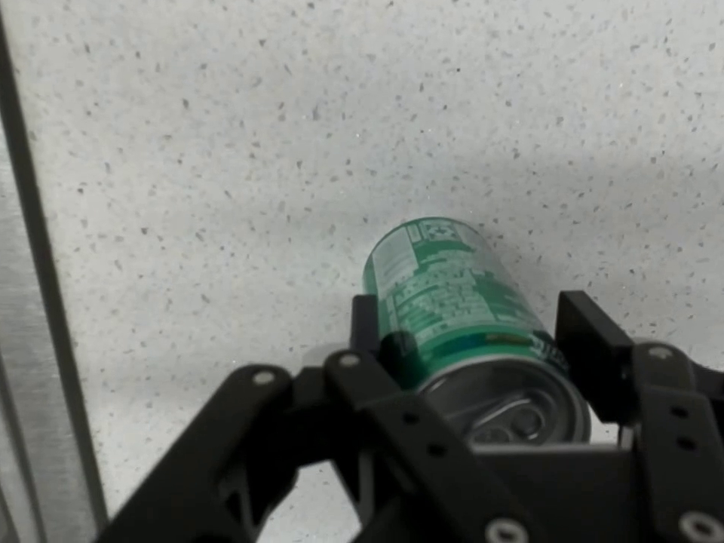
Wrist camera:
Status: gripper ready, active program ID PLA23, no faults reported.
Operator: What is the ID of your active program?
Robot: PLA23
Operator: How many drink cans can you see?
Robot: There is one drink can.
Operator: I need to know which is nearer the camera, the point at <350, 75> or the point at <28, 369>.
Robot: point at <350, 75>
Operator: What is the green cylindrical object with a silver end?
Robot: It is a drink can with a pull tab.
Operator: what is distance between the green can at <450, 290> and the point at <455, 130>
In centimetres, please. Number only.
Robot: 8.3
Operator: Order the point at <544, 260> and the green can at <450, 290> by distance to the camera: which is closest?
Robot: green can at <450, 290>
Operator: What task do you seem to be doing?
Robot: Grasping a can
